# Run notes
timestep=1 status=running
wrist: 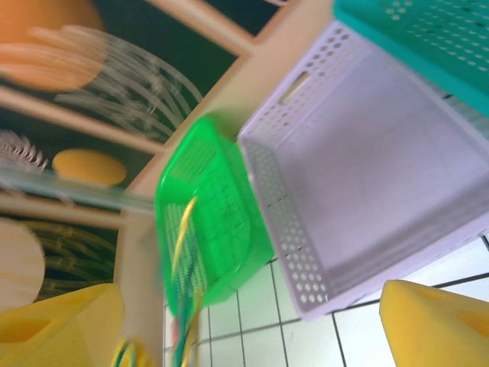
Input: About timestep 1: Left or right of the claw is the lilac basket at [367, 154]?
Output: right
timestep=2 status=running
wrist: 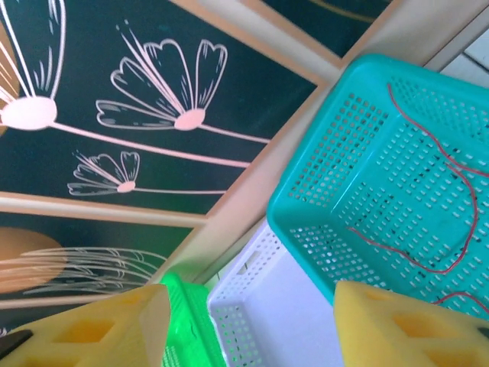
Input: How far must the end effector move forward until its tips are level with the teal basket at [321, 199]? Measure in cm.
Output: 34.4
